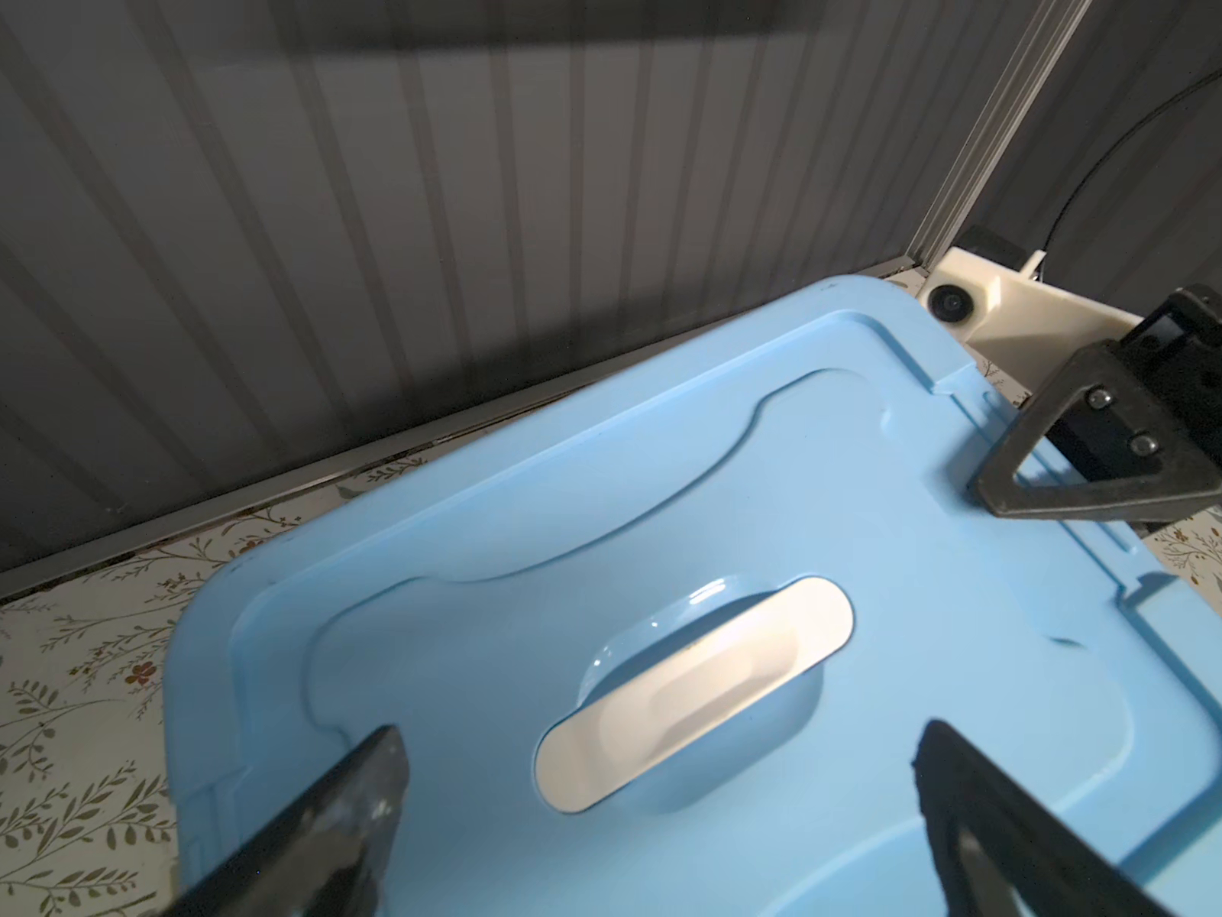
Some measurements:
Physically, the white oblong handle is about 12.2 cm in length.
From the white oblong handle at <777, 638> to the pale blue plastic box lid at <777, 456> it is 6.5 cm.
